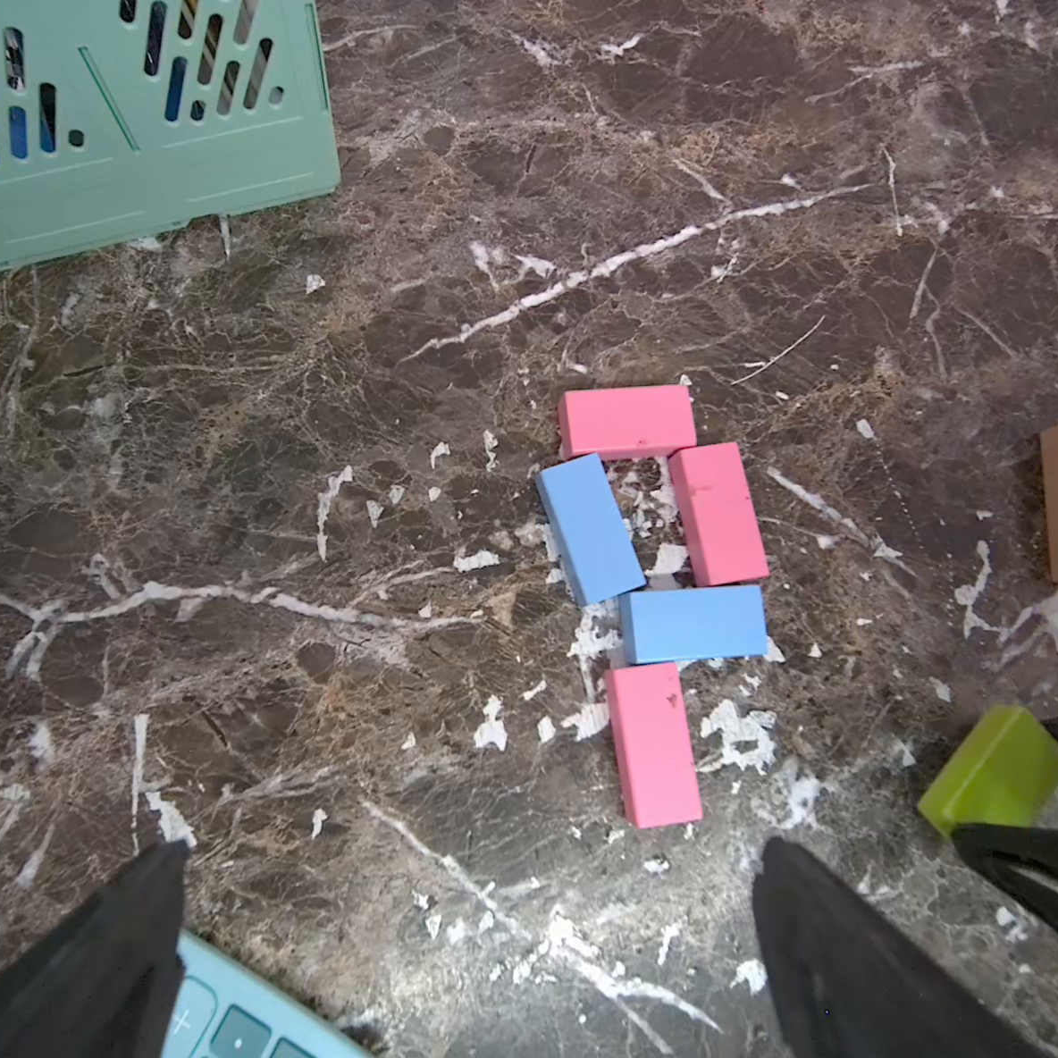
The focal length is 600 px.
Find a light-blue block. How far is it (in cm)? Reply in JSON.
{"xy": [683, 623], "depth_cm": 26.0}
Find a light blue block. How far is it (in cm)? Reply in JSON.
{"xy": [600, 560], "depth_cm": 26.3}
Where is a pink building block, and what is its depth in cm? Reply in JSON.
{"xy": [725, 541], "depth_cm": 26.9}
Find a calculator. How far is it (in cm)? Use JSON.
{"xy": [236, 1025], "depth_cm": 22.0}
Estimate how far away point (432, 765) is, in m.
0.256
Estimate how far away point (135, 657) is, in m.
0.255
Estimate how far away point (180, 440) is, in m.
0.274
